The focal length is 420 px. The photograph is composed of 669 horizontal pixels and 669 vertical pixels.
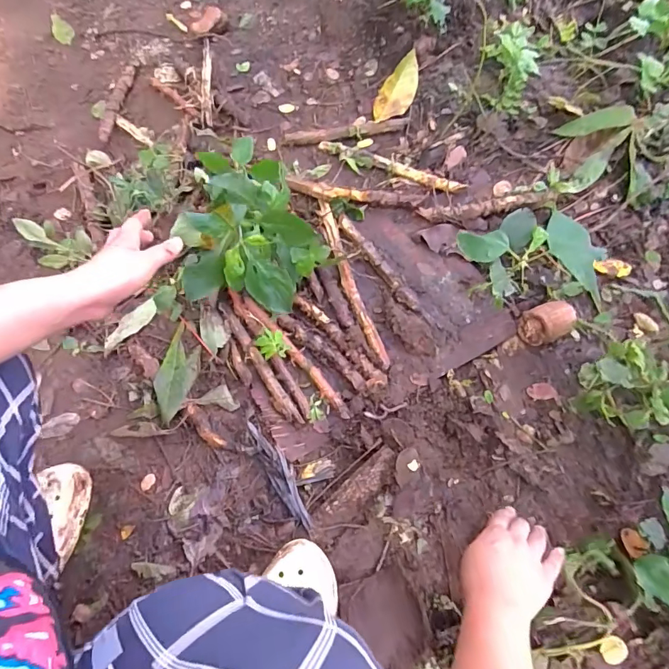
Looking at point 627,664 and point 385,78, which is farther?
point 385,78

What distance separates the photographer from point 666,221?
68.0 centimetres

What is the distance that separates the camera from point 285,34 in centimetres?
93.7

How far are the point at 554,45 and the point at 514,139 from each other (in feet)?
0.580

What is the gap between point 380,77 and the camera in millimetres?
830

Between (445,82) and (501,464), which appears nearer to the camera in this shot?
(501,464)

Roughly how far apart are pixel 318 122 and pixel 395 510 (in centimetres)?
70.5

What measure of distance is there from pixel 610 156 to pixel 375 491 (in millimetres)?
638

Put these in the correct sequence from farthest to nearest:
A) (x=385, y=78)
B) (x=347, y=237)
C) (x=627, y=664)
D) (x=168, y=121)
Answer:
(x=168, y=121)
(x=385, y=78)
(x=347, y=237)
(x=627, y=664)

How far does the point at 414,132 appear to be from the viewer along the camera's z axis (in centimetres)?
76.4

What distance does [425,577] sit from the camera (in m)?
0.558

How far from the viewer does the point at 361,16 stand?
881 mm

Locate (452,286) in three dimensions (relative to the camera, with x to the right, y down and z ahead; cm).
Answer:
(19.4, -7.9, 69.8)

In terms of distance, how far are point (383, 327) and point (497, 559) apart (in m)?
0.367

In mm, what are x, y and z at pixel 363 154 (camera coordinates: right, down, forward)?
(54, -332, 782)

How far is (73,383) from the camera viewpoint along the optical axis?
70.7 cm

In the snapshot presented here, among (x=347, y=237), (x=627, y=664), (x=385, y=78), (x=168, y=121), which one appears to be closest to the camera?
(x=627, y=664)

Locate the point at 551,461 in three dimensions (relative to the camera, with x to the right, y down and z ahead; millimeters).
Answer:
(299, 175, 584)

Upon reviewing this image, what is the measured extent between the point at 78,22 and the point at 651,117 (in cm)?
129.9

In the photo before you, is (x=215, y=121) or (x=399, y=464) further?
(x=215, y=121)

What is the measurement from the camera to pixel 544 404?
63.5cm

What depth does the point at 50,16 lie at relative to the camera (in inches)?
42.18

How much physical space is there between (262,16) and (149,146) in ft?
1.336
